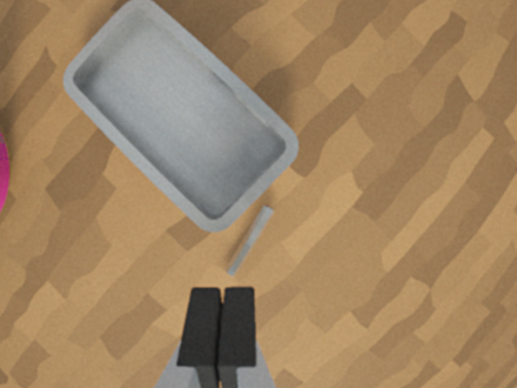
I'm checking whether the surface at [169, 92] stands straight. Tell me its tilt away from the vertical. 90 deg.
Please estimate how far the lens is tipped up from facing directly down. 8 deg.
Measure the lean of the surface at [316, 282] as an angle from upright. 90 deg.
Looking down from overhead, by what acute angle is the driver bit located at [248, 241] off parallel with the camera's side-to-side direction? 59 deg.
